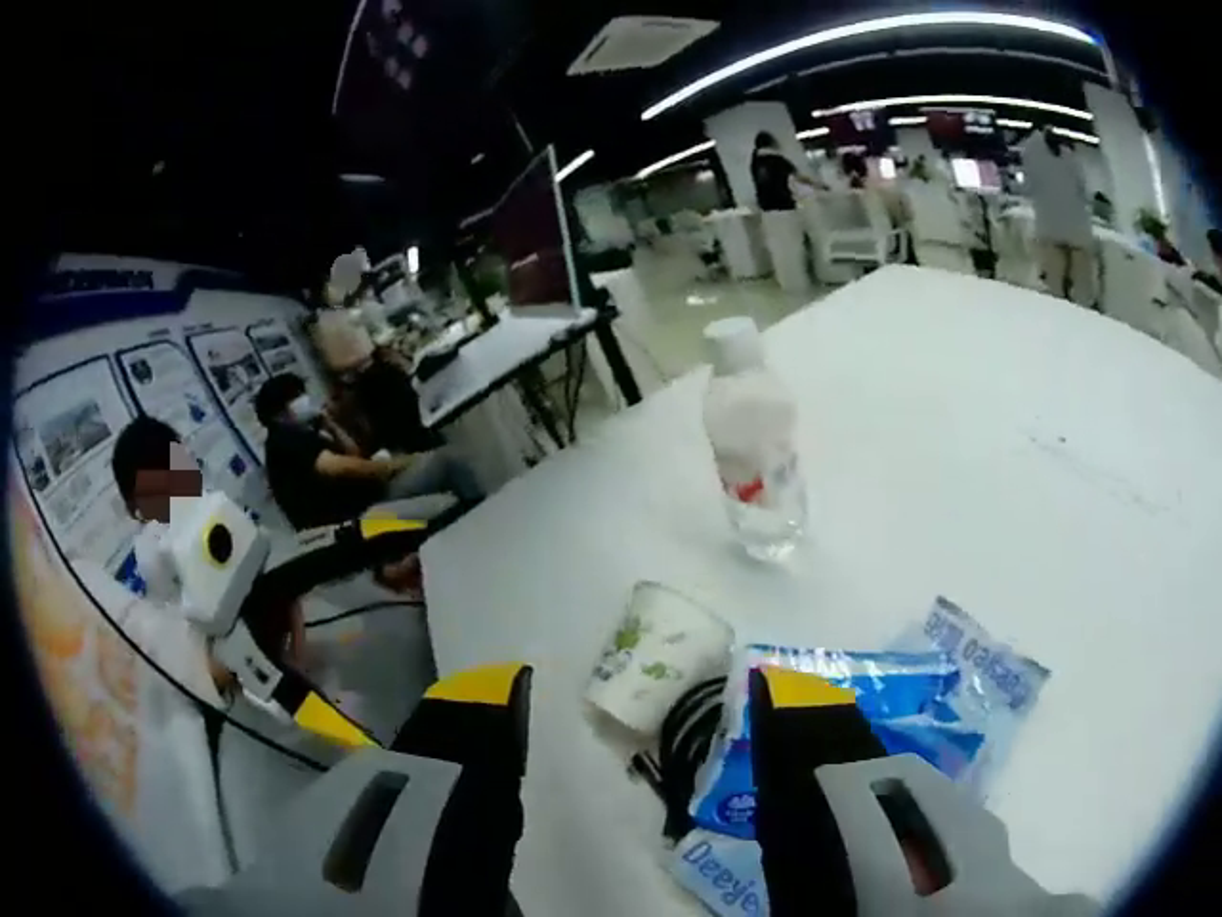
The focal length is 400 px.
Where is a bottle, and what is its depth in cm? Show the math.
Location: (749, 405)
Edge pixels: (710, 443), (794, 433)
Span in pixels = sqrt((794 - 710)^2 + (443 - 433)^2) = 85 px
Real span ≈ 5.2 cm
Depth = focal length * real span / span in pixels = 400 * 5.2 / 85 = 24.5 cm
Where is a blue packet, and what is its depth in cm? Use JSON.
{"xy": [898, 686], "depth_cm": 15.2}
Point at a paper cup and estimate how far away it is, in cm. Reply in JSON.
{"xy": [669, 644], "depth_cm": 20.9}
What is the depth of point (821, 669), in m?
0.179
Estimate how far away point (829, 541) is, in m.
0.288
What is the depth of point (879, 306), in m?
0.597
